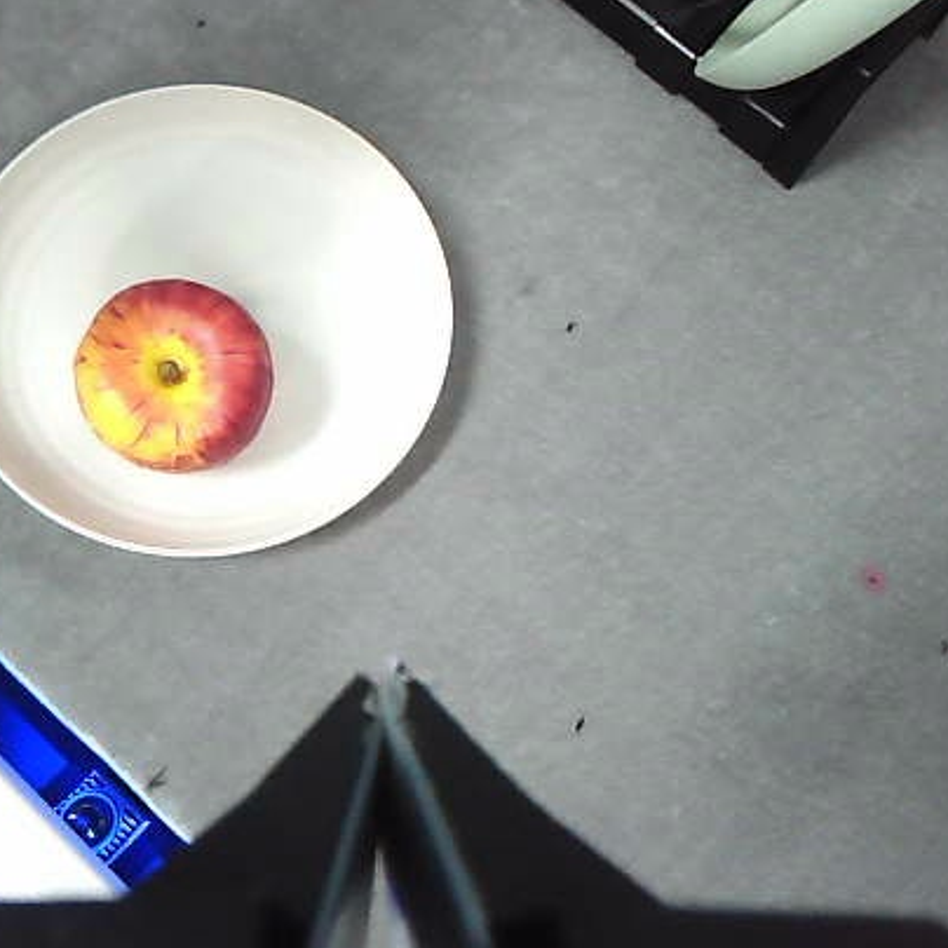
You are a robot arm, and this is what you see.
Pushed sideways the short way to the frame's border, which border does the plate located at (x=240, y=191) hit, left or right? -> Left
If your backpack had only a little room left, which would be harder to squeeze in: the plate located at (x=240, y=191) or the apple located at (x=172, y=357)? -> The plate
To slide the apple located at (x=172, y=357) toward the centre of the photo, which side of it should I push, left or right? -> Left
